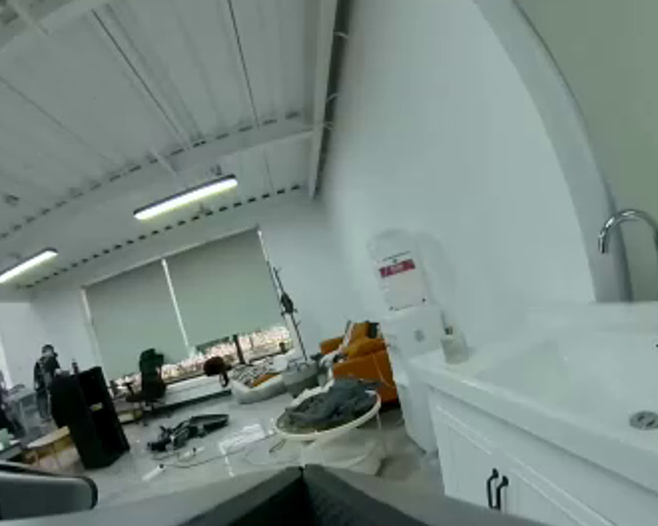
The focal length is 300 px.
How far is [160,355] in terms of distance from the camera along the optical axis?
452.1cm

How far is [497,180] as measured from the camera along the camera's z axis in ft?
3.372

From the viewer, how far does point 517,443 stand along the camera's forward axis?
16.93 inches

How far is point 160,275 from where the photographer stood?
15.451ft

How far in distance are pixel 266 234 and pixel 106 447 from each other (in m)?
3.724

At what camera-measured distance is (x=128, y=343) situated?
4506 mm

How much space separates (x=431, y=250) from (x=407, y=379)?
74.5cm

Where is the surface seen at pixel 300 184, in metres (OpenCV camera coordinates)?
(-0.449, -1.264, 4.823)

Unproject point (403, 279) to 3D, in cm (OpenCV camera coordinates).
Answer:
(42.9, 9.1, 171.6)

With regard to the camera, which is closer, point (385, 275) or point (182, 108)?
point (385, 275)

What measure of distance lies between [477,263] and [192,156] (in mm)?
2844

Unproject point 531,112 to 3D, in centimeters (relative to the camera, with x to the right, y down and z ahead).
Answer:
(59.5, -46.4, 79.6)

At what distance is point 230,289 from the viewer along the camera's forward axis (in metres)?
4.819

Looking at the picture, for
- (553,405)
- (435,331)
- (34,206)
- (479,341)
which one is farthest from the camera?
(34,206)

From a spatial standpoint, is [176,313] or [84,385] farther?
[176,313]

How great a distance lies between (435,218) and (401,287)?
0.434 m

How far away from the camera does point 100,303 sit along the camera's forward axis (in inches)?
178.22

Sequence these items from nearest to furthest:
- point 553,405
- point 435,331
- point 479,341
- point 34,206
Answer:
1. point 553,405
2. point 479,341
3. point 435,331
4. point 34,206

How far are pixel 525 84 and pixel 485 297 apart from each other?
0.830 metres

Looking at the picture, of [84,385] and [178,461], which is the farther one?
[84,385]

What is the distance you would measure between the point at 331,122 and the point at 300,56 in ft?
2.713

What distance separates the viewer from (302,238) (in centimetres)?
485.2

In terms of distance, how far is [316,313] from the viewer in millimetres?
4693
